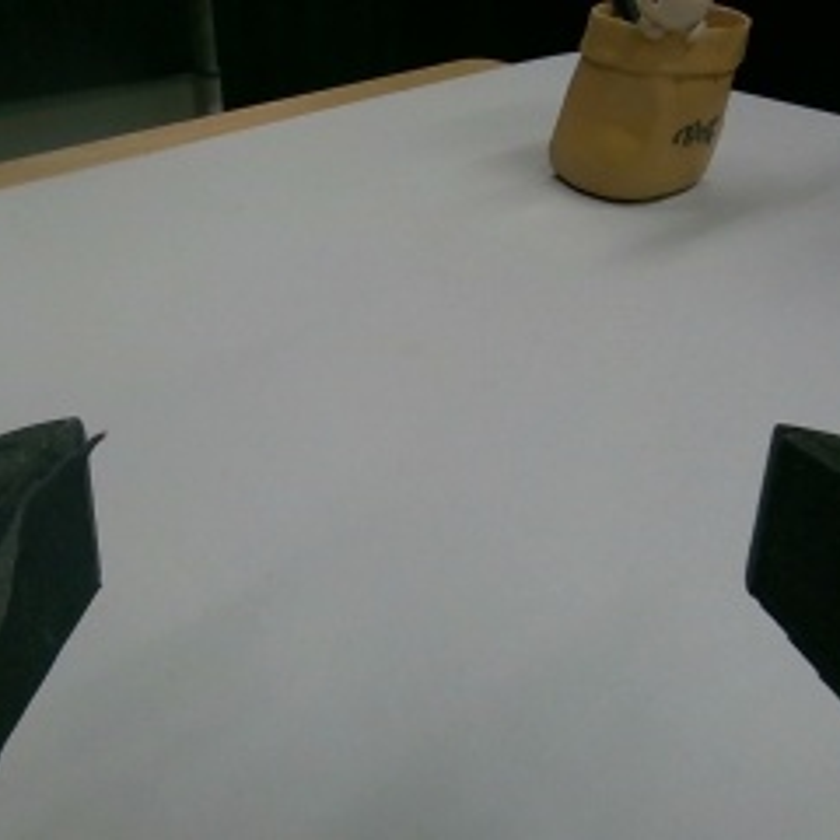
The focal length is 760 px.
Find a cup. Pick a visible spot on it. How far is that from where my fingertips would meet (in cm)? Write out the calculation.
Where the fingertips would meet: pixel (412, 471), depth ≈ 11.4 cm
Cup: pixel (645, 113), depth ≈ 34.7 cm
Ahead = object depth − fingertip depth = 34.7 − 11.4 = 23.3 cm
Right of the fingertips ≈ 12.7 cm
Down from the fingertips ≈ -14.9 cm
Total distance = √(ahead² + right² + down²) = √(23.3² + 12.7² + (-14.9)²) = 30.4 cm
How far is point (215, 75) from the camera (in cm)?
168.9
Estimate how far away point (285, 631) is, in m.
0.177
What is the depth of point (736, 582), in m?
0.190
